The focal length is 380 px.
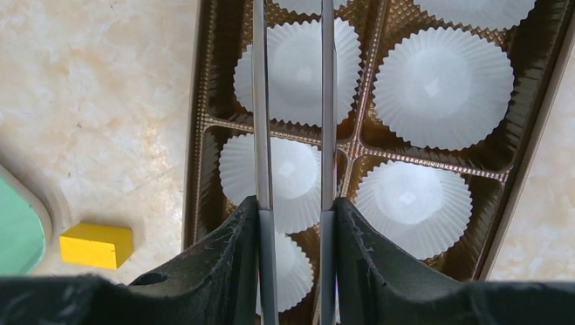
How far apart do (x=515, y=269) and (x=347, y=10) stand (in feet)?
0.774

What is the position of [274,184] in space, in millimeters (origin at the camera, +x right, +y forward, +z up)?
(-10, 293, -17)

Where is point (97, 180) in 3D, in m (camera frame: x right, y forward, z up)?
(-0.161, 0.329, -0.015)

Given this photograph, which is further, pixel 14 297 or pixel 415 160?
pixel 415 160

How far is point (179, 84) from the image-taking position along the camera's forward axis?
11.36 inches

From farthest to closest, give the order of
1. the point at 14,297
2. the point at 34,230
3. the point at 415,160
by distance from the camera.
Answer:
the point at 34,230 → the point at 415,160 → the point at 14,297

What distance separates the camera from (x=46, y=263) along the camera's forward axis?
369 millimetres

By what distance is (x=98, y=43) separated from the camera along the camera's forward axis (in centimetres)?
28.9

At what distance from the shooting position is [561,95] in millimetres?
242

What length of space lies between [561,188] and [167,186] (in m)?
0.303

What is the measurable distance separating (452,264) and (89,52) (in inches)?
12.37

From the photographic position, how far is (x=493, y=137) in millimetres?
234

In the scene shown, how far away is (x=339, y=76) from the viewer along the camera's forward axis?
9.27 inches

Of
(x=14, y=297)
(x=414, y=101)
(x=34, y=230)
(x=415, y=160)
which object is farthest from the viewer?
(x=34, y=230)

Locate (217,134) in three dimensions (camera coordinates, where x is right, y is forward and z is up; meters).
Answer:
(-0.047, 0.259, 0.019)

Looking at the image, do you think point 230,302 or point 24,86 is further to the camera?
point 24,86

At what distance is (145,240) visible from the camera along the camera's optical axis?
0.340m

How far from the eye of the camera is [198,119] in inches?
9.39

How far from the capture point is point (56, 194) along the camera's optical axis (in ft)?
1.119

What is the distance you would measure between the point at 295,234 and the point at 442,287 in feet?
0.718

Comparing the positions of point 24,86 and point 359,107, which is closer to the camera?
point 359,107

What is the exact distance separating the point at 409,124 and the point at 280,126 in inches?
3.36

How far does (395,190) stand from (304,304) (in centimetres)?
11.3
